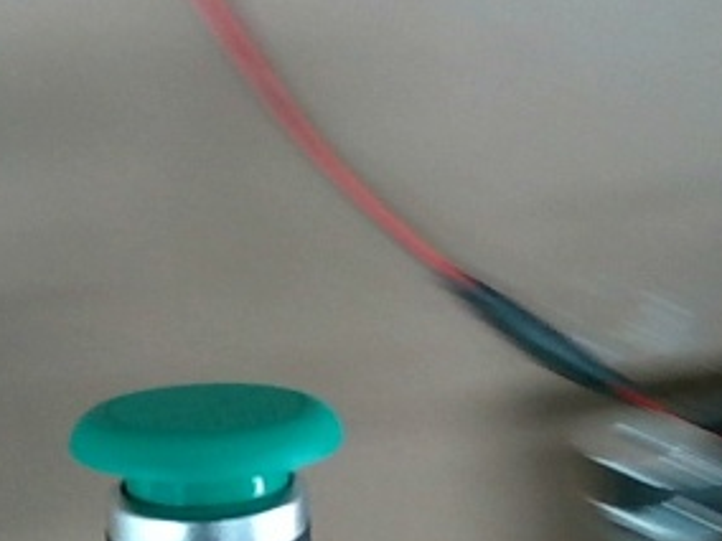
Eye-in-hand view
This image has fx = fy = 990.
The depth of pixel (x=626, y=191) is 29 cm.
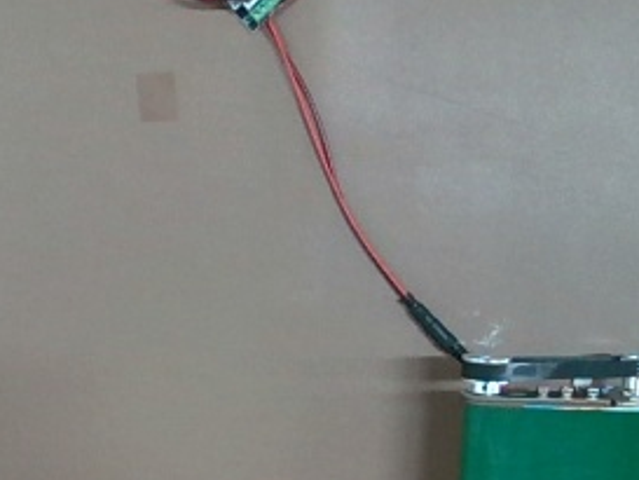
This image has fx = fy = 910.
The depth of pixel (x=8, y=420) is 56 cm.
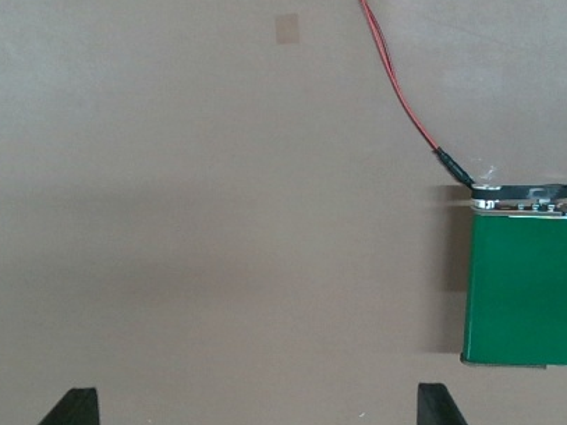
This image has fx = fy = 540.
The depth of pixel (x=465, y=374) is 61 cm.
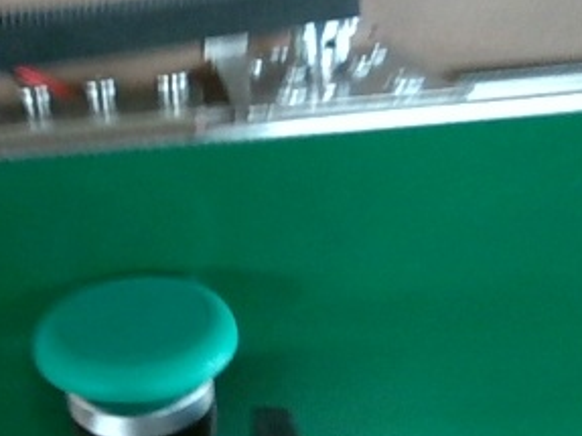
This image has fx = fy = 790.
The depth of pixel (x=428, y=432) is 19 cm.
